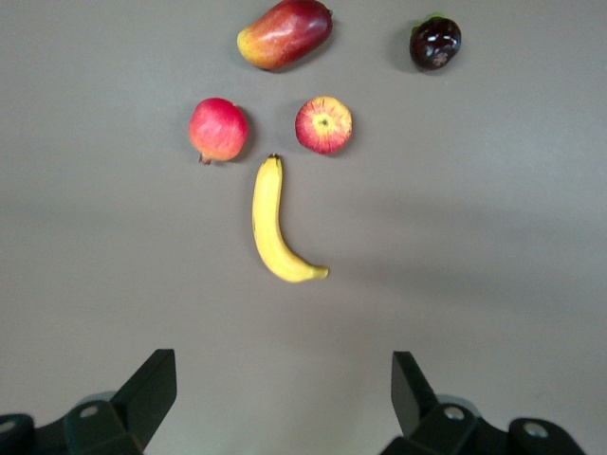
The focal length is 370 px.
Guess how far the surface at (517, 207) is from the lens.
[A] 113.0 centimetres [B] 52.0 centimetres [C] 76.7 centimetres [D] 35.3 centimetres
[B] 52.0 centimetres
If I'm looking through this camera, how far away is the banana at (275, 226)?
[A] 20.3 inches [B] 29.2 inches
[A] 20.3 inches
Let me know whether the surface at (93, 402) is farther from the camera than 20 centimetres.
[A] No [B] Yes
[A] No
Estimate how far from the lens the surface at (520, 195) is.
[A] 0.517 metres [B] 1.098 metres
[A] 0.517 metres
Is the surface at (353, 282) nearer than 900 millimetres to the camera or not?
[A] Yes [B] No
[A] Yes
